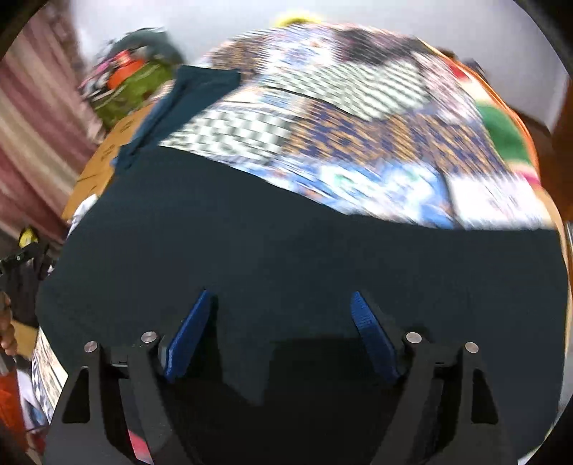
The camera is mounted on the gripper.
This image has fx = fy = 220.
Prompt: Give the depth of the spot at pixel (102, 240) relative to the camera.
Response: 16 cm.

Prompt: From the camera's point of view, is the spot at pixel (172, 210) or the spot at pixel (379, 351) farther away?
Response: The spot at pixel (172, 210).

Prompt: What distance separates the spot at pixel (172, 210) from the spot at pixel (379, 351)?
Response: 17 cm.

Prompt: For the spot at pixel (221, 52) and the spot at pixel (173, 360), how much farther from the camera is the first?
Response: 43 cm.

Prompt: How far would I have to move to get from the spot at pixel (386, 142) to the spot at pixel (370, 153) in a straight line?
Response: 3 cm.

